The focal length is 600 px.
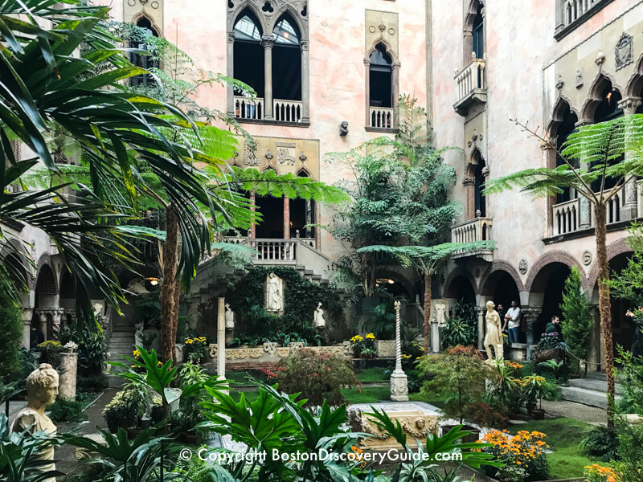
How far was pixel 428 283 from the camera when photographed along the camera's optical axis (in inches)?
712

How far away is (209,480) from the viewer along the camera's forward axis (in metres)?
4.55

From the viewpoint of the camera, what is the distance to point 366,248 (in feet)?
62.8

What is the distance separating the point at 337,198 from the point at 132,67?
7257mm

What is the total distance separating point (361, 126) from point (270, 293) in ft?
24.0

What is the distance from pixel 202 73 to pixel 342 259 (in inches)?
333

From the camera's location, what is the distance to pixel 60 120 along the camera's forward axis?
104 inches

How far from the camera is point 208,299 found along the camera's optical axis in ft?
65.7

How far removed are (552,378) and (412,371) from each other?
325 centimetres

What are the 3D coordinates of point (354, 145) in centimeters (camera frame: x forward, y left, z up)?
(2238, -123, 353)

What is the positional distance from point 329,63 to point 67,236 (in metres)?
19.9

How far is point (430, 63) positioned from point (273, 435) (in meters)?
22.1

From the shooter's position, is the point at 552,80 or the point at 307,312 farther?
the point at 307,312

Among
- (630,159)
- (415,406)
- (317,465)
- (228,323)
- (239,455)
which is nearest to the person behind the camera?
(317,465)

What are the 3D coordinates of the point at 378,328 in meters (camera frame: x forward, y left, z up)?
(19.03, -1.78, -2.75)

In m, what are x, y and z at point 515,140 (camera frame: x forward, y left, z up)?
(16.98, -5.45, 2.81)

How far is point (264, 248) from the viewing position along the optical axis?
22203mm

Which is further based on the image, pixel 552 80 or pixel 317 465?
pixel 552 80

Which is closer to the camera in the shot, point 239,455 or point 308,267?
point 239,455

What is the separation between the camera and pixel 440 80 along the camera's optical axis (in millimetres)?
22172

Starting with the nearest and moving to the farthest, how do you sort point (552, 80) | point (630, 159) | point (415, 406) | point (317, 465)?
1. point (317, 465)
2. point (630, 159)
3. point (415, 406)
4. point (552, 80)

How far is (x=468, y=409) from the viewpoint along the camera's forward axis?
937 centimetres

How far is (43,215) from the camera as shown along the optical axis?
3.50 metres
